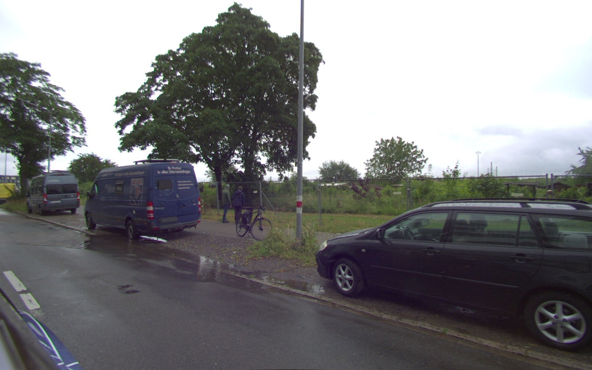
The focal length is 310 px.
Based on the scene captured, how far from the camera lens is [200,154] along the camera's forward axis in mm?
27040

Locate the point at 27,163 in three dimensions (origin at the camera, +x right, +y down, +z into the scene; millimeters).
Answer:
(-24703, -1862, 28817)

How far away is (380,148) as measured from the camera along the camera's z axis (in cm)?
6599

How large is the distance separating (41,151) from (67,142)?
5665mm

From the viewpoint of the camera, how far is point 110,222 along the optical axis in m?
11.6

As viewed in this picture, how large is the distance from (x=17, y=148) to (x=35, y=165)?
3635mm

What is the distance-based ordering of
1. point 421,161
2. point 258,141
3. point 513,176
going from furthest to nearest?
point 421,161 → point 258,141 → point 513,176

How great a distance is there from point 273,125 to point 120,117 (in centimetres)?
1366

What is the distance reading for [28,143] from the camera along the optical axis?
26291 mm

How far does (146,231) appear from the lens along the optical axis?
9971mm

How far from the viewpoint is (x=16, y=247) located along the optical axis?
8777 millimetres

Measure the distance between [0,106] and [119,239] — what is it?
26467 mm

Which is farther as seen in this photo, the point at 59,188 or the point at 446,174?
the point at 59,188

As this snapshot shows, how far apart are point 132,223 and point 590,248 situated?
36.7 ft

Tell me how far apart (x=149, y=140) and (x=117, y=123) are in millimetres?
3665

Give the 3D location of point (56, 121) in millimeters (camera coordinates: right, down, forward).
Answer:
(-23169, -5982, 30299)

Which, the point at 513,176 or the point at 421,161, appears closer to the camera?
the point at 513,176

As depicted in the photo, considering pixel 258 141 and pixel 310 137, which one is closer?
pixel 310 137

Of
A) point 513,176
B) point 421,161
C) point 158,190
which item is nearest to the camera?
point 513,176

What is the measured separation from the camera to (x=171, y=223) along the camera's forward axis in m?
10.2

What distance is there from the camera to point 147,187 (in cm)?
986

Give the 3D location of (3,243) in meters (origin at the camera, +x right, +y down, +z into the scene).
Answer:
(-8.83, 1.76, 9.43)

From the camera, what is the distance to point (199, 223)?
10911mm
